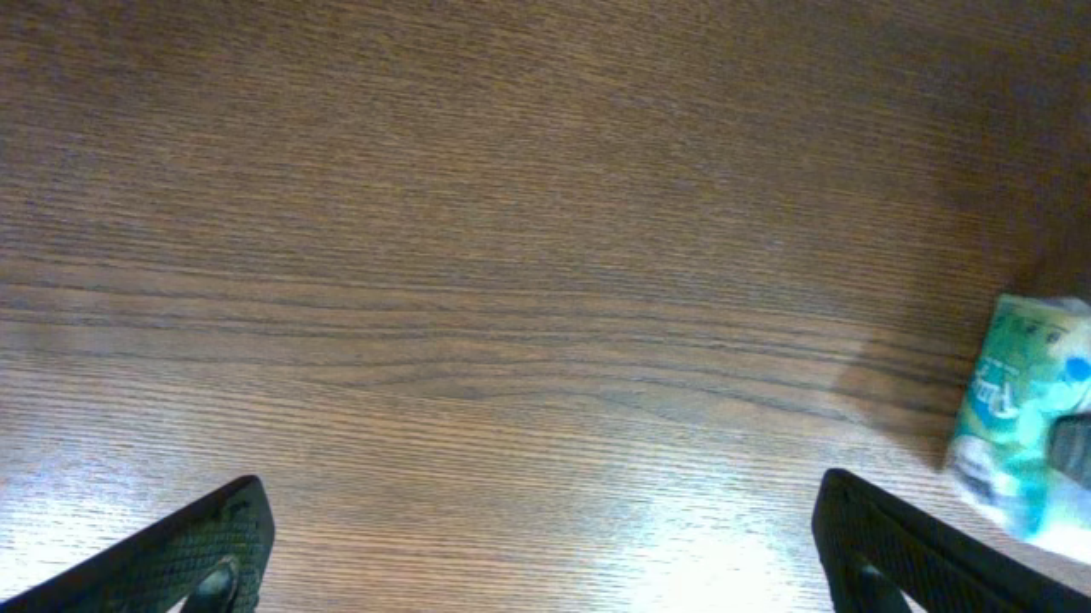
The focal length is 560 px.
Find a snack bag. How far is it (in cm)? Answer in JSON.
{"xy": [1016, 474], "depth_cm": 19.4}
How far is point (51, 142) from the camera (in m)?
0.159
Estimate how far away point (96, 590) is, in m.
0.060
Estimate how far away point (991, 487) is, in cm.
20.0
